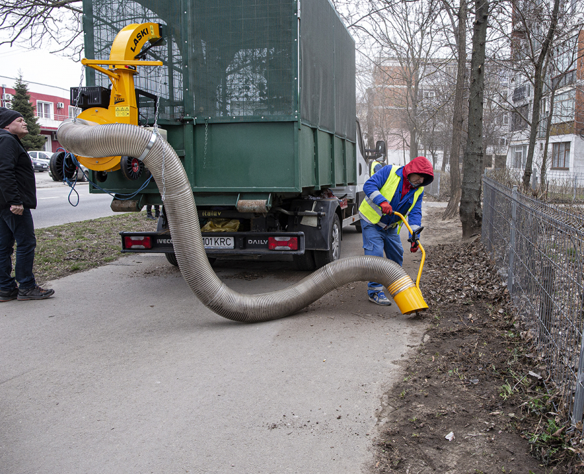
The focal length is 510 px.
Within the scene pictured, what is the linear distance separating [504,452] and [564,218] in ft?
5.52

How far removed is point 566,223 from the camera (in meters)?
3.29

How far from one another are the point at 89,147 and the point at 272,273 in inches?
135

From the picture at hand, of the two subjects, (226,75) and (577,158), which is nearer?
(226,75)

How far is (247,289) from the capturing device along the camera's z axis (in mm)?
6285

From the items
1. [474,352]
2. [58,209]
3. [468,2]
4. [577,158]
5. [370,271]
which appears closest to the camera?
[474,352]

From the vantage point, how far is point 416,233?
17.7 ft

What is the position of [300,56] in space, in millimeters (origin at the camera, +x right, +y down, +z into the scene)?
(95, -1952, 5500)

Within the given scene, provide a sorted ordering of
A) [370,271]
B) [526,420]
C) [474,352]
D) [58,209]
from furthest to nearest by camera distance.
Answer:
[58,209] > [370,271] > [474,352] > [526,420]

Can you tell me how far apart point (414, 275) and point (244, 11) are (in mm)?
3984

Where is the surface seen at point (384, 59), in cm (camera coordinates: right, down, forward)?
(431, -828, 2367)

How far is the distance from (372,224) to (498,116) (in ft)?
86.9

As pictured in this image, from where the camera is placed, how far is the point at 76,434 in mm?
2943

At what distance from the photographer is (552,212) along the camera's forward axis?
3.85m

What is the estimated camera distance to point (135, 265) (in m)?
7.80

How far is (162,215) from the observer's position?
675cm

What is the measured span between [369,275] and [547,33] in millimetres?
10911

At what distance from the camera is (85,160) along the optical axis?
512 cm

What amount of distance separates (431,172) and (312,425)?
3127 mm

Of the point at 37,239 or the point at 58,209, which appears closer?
the point at 37,239

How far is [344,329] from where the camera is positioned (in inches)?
187

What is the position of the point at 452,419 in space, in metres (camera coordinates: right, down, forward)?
(0.96, 1.09, 3.04)

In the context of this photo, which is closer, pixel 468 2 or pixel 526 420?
pixel 526 420
